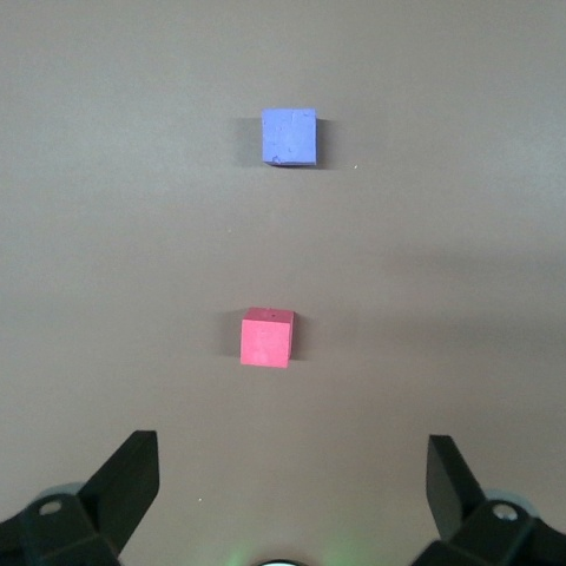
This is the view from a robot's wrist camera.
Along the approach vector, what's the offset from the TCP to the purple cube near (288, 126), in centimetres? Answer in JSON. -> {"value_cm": 37.9}
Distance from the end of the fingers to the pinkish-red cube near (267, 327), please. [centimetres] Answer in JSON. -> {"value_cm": 41.1}
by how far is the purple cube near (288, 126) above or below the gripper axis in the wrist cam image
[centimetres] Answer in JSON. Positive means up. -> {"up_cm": 21.5}
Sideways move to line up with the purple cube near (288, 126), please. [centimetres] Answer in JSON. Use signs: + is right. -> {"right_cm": -2.9}
